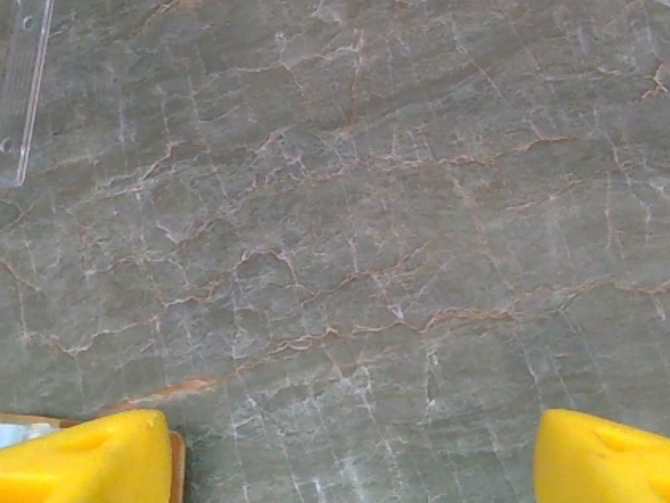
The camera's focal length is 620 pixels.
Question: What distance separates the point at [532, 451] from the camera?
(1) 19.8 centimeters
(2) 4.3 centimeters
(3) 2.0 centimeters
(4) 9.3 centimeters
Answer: (1)

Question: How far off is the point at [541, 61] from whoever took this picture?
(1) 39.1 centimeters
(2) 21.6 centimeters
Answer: (2)

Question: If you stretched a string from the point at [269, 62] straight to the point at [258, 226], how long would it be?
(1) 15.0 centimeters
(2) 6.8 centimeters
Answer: (2)

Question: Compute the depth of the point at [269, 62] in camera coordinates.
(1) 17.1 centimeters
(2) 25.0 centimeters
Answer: (2)

